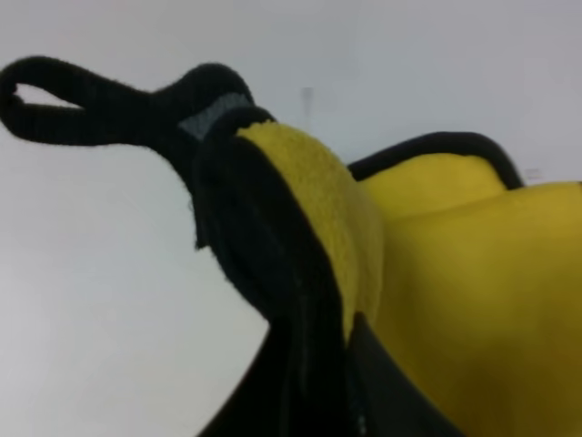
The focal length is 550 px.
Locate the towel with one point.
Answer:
(265, 247)

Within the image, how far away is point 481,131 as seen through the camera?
0.997 feet

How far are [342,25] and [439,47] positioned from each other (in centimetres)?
5.6

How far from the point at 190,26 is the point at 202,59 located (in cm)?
2.0

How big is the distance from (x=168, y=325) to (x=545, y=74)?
24.7 cm

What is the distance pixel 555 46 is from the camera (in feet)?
1.052

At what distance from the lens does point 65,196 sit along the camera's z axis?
269 mm

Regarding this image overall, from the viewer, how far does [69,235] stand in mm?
265

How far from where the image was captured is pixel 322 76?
0.986 feet

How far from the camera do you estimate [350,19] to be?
0.310m

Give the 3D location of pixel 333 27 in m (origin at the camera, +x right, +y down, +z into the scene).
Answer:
(0.024, -0.104, 0.307)

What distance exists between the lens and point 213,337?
0.865 ft

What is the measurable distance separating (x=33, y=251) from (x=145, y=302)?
0.057 m

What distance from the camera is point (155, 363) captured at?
0.258 meters

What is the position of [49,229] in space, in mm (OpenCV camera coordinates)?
(-114, 7, 264)
